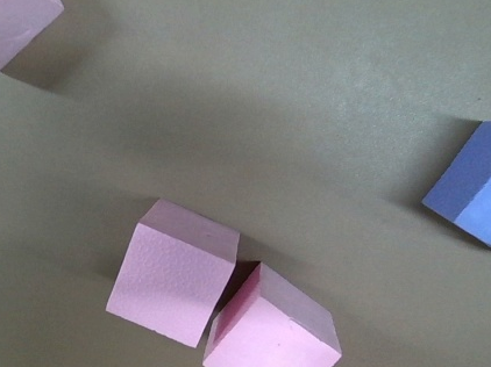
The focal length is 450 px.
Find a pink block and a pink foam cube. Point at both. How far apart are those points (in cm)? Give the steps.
Pink block: at (274, 344), depth ≈ 26.4 cm
Pink foam cube: at (180, 258), depth ≈ 25.2 cm
Difference in the image plane ≈ 7.4 cm
Depth difference = 26.4 - 25.2 = 1.2 cm
Straight-line distance = sqrt(difference in the image plane^2 + depth difference^2) = sqrt(7.4^2 + 1.2^2) = 7.5 cm
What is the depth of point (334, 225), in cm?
29.8
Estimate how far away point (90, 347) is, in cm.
35.1
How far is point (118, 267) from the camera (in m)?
0.327
